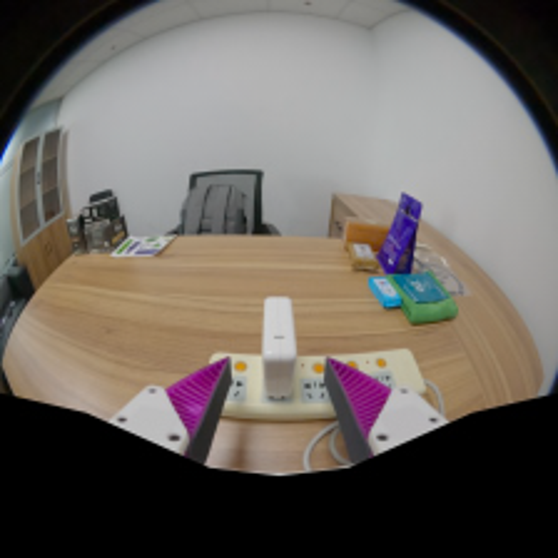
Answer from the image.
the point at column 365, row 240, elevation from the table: 0.036 m.
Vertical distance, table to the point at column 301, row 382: 0.033 m.
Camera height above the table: 0.250 m.
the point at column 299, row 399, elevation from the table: 0.033 m.
